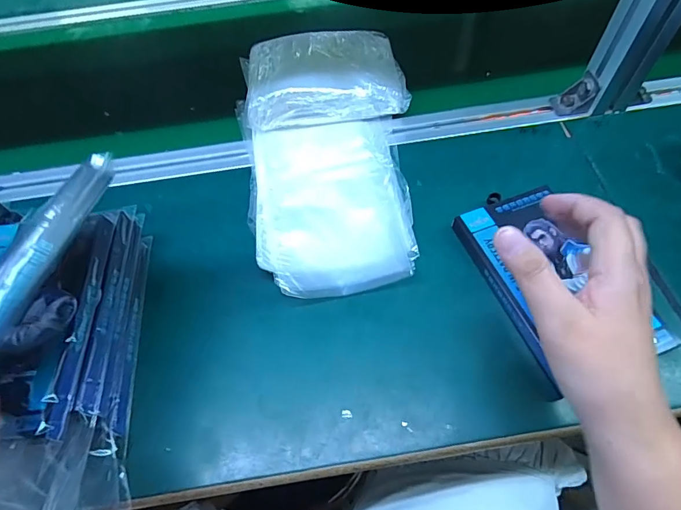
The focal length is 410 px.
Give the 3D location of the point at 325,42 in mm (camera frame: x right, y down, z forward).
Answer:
(-18, -246, 474)

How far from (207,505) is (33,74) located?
0.610 m

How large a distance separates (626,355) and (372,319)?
0.178m

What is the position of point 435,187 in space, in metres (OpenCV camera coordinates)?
(0.094, -0.067, 0.406)

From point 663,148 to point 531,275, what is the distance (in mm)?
314

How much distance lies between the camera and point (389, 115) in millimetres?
458

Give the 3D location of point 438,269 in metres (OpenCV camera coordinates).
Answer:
(0.086, 0.013, 0.359)

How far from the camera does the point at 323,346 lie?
1.084 ft

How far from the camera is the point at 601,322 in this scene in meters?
0.210

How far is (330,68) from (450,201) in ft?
0.649

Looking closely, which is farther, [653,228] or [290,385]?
[653,228]

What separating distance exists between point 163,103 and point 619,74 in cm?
58.9

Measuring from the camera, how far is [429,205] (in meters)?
0.384

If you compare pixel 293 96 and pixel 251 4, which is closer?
pixel 293 96

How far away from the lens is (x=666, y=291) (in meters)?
0.338

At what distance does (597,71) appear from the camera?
42.4 centimetres

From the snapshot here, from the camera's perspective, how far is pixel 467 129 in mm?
453

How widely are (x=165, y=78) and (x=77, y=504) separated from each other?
550 mm

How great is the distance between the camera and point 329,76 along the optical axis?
43.7 cm

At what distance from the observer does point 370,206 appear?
0.390 m

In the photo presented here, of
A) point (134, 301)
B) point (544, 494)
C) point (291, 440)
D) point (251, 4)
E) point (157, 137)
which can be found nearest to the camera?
point (291, 440)

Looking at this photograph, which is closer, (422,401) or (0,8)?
(422,401)

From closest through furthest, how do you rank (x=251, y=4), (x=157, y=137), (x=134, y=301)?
(x=134, y=301), (x=157, y=137), (x=251, y=4)
